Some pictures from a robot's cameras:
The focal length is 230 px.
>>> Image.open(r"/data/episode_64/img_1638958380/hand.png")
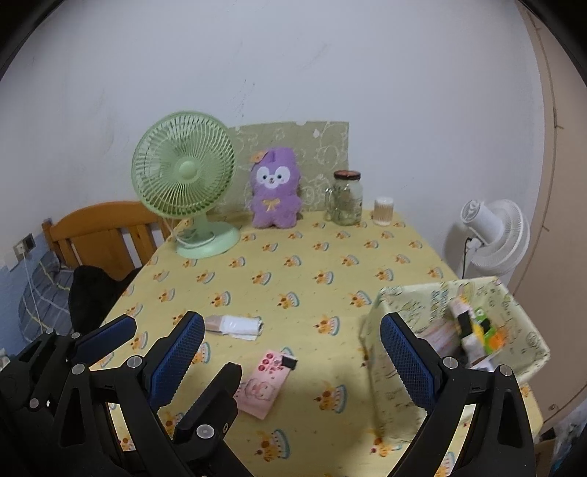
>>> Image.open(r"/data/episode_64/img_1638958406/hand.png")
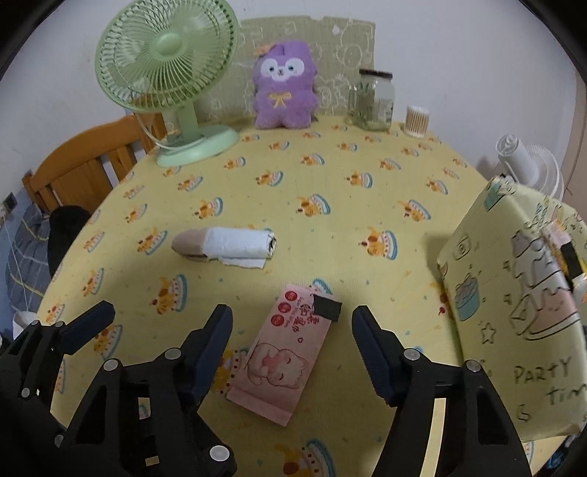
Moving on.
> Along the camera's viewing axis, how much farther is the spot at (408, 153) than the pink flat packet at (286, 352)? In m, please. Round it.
0.21 m
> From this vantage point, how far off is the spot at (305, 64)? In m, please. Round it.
0.35 m
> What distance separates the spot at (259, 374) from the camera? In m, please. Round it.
0.12 m
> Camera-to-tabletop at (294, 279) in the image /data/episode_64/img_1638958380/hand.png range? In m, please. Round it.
0.41 m
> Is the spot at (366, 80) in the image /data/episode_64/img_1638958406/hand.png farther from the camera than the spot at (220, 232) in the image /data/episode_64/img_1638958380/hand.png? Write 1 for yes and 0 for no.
0
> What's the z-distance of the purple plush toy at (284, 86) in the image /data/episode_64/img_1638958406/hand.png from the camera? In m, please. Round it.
0.36 m
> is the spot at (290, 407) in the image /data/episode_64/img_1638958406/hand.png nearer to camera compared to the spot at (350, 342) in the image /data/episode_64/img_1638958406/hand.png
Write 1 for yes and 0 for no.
1
